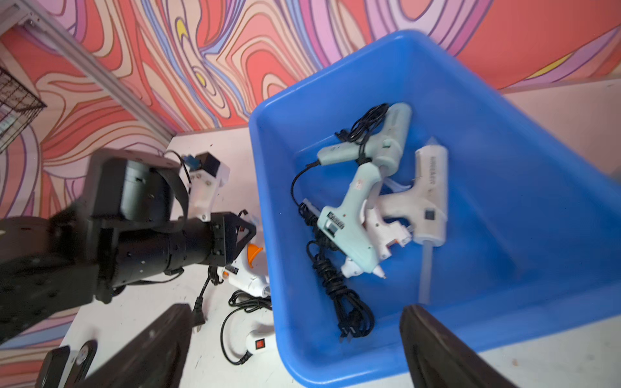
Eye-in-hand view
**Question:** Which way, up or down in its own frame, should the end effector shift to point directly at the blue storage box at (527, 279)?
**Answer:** down

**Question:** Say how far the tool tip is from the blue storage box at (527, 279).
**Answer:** 32 centimeters

